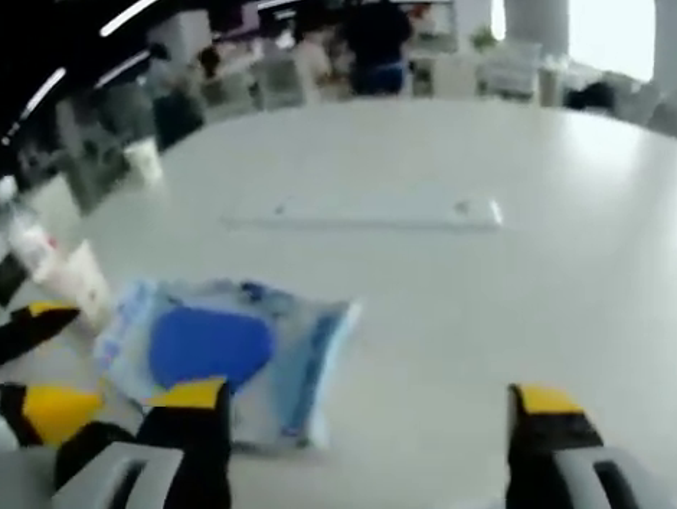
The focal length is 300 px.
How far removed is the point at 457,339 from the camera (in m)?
0.184

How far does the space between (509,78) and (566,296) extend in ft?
9.656

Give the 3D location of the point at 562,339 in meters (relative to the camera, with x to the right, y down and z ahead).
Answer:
(0.151, 0.059, 0.162)

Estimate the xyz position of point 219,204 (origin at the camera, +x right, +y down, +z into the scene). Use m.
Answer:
(-0.161, -0.067, 0.388)

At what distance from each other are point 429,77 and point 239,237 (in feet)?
9.281

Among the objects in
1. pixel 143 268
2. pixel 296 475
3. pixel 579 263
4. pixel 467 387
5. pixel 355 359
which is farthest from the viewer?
pixel 143 268

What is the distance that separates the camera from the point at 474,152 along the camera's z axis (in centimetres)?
40.6

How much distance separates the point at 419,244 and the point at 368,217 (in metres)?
0.068

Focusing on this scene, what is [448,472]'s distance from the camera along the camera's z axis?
0.120 metres

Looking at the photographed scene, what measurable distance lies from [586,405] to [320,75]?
102.51 inches

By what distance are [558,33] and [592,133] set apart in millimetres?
3934

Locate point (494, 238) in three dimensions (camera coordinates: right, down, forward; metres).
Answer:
(0.142, -0.014, 0.253)

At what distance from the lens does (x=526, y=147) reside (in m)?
0.409

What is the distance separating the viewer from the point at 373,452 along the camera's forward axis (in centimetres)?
13.8

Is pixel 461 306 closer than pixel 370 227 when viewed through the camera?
Yes

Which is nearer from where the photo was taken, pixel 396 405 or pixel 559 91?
pixel 396 405

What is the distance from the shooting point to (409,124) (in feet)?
1.775

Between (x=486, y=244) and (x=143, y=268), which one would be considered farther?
(x=143, y=268)

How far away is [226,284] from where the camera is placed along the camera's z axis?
0.249 metres

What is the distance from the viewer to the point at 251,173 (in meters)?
0.450

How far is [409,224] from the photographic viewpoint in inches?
11.36

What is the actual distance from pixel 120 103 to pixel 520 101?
15.461ft

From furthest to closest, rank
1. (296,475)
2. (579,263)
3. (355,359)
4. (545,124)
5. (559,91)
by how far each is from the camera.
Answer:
(559,91)
(545,124)
(579,263)
(355,359)
(296,475)
